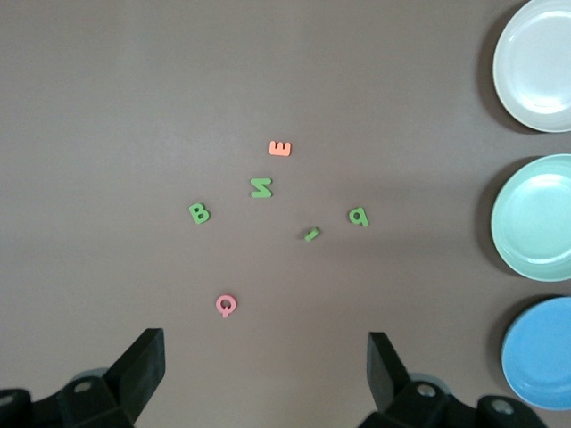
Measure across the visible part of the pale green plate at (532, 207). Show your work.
True size ~ 18.1 cm
Opposite edges: (531, 162), (531, 277)
Size in pixels = 277 - 162 = 115 px
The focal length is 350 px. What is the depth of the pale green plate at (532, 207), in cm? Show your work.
Distance = focal length * true size / size in pixels = 350 * 18.1 / 115 = 55.1 cm
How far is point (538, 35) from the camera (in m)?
0.506
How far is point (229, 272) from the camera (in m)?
0.571
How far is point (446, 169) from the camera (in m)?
0.542
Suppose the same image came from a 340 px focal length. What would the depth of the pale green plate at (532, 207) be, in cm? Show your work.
Distance = focal length * true size / size in pixels = 340 * 18.1 / 115 = 53.5 cm
